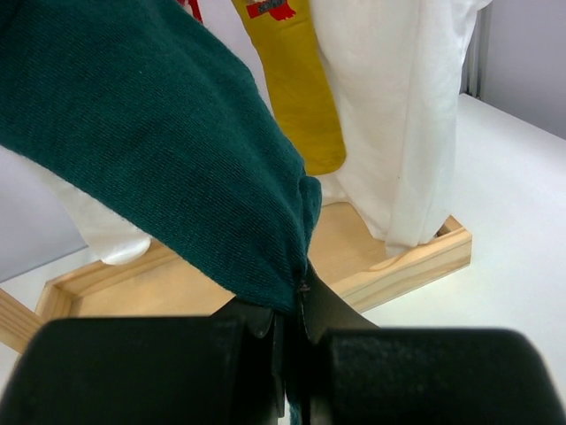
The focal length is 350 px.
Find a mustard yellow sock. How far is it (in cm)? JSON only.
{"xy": [292, 88], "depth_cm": 39.8}
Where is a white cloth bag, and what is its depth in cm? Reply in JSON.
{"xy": [398, 106], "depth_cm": 32.0}
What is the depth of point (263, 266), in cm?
9.2
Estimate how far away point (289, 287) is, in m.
0.099
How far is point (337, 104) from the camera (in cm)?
40.1
